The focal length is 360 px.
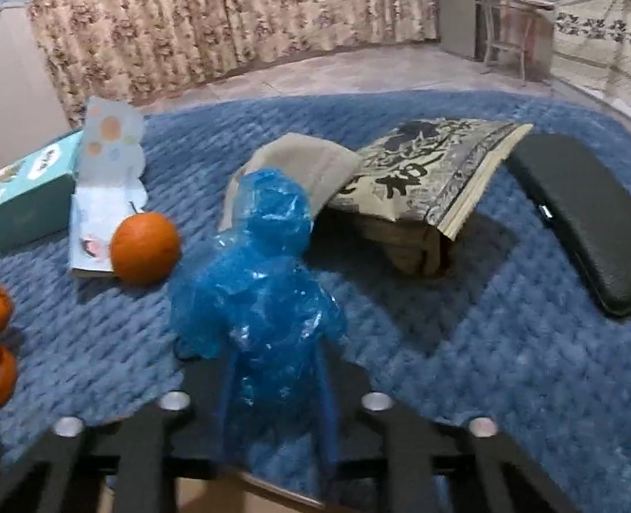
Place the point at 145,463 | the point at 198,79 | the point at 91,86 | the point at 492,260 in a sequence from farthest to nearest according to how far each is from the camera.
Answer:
the point at 198,79, the point at 91,86, the point at 492,260, the point at 145,463

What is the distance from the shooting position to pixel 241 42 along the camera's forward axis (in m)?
2.00

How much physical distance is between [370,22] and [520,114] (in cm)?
254.9

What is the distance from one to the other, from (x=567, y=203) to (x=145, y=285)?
26.0 cm

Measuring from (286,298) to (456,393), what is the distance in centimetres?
8.1

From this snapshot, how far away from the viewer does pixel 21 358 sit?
14.9 cm

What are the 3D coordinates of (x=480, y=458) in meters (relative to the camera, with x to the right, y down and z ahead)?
(0.035, 0.042, 0.059)

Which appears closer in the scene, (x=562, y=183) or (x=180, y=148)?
(x=562, y=183)

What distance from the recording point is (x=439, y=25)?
227.0 cm

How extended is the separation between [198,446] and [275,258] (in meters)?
0.07

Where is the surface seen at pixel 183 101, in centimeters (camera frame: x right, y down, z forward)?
(-78.1, -93.3, 188.9)

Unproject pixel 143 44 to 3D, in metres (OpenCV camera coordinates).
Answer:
(-1.014, -1.295, 1.698)

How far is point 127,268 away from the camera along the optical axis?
0.584ft

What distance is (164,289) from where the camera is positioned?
0.18 m

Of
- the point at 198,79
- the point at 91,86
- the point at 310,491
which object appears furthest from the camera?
the point at 198,79

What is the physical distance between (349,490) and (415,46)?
3.03 meters

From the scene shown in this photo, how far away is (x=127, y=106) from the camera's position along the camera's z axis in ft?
0.77

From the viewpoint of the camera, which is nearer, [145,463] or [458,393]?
[145,463]

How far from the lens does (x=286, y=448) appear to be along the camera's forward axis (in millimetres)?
121

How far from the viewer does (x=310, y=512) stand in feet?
0.33

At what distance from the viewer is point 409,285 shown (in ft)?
0.56

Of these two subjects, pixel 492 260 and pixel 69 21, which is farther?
pixel 69 21

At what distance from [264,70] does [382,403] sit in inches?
97.20
